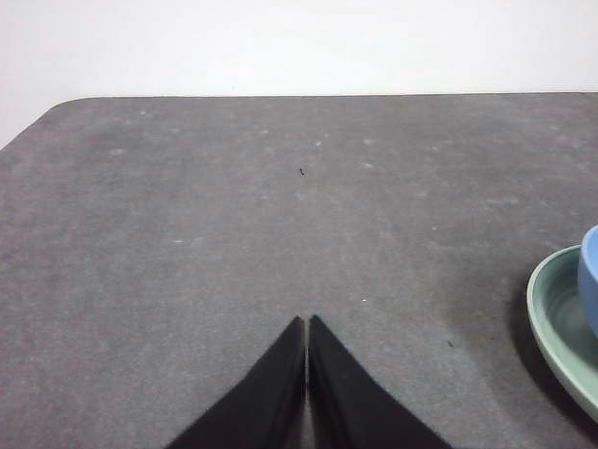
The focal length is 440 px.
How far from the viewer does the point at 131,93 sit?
0.677m

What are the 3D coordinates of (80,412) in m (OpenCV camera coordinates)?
(-0.113, 0.097, 0.231)

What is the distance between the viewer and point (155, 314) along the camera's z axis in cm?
29.0

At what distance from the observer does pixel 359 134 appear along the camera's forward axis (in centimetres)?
56.7

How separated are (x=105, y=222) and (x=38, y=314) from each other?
112 millimetres

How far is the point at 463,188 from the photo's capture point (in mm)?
445

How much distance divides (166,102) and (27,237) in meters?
0.363

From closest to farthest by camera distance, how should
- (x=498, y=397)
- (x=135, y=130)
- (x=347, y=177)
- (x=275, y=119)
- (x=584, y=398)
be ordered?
(x=584, y=398) → (x=498, y=397) → (x=347, y=177) → (x=135, y=130) → (x=275, y=119)

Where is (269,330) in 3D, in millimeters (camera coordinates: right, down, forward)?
(-19, 67, 279)

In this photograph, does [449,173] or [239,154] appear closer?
[449,173]

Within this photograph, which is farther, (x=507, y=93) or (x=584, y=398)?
(x=507, y=93)

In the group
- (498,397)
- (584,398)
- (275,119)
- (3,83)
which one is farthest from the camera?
(3,83)

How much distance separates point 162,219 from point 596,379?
0.336 meters

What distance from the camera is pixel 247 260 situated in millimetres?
340

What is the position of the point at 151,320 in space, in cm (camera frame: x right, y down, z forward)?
(-9.5, 6.2, 28.6)

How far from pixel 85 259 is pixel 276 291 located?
0.151m

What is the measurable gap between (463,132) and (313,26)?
0.883 ft

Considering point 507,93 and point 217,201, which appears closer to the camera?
point 217,201

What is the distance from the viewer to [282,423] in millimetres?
83

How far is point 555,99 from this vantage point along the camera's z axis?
0.704 metres

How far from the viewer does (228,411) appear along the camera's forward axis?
0.077m

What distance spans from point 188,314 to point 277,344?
0.663ft

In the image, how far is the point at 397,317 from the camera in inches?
11.39
